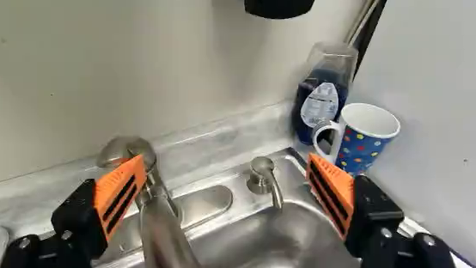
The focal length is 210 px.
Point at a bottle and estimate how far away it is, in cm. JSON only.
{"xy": [321, 94], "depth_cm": 37.6}
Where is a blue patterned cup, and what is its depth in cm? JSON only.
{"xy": [367, 126], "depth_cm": 34.4}
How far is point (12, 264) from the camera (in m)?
0.088
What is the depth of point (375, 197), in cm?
11.5
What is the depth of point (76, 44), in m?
0.249
